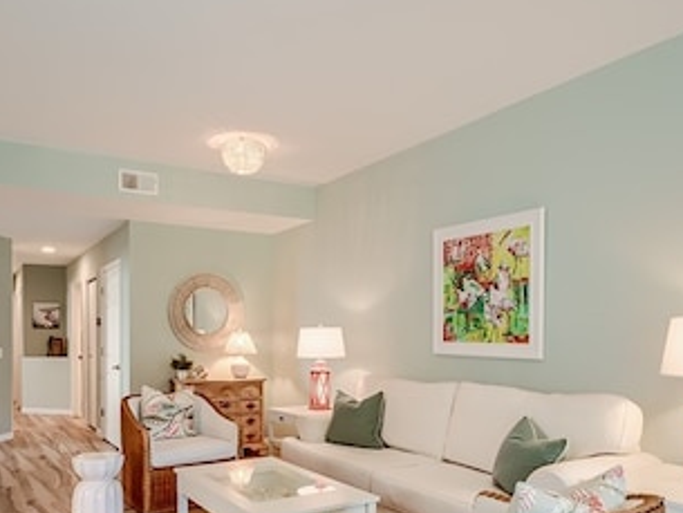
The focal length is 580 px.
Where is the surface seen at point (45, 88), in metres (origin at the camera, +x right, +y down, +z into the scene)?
(-1.72, -0.95, 3.34)

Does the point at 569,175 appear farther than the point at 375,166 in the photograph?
No

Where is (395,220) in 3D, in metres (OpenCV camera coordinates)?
(0.40, -0.25, 4.78)

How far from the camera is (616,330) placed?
3260 millimetres

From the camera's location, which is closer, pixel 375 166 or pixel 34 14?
pixel 34 14

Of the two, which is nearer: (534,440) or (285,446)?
(534,440)

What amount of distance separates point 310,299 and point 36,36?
11.2 feet

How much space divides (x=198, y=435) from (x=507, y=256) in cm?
257

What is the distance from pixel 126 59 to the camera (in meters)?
3.07

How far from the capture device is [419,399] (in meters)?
3.90

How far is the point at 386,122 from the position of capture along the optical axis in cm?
414

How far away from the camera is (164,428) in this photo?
12.9 feet

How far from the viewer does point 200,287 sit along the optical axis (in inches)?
226

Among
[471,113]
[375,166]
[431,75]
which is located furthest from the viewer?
[375,166]

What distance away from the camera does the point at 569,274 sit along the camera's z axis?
11.5 ft

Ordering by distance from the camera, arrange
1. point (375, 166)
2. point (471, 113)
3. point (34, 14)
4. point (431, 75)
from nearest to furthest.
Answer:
point (34, 14) < point (431, 75) < point (471, 113) < point (375, 166)

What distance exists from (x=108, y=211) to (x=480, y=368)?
3359 millimetres

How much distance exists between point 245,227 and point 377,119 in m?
2.28

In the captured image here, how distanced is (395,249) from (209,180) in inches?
67.6

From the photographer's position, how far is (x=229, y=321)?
5919 millimetres

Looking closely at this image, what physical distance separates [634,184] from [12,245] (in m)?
6.46

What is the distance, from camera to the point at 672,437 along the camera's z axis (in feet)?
9.66

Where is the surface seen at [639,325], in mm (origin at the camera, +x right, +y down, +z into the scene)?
(1531, 389, 3170)
